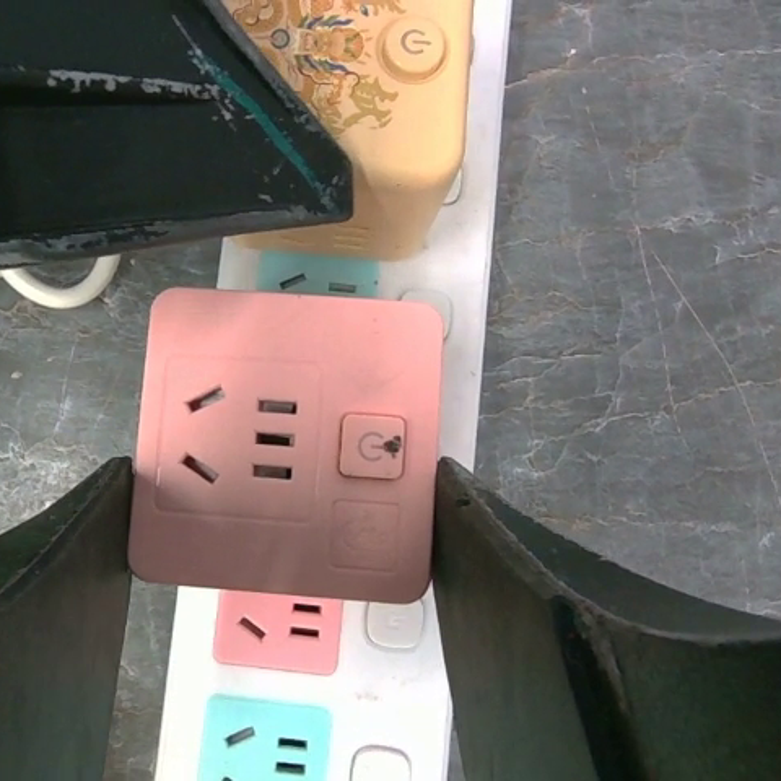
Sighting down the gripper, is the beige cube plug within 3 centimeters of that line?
nope
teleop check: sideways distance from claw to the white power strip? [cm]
right by 2.6 centimeters
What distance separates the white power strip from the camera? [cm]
18.8 centimeters
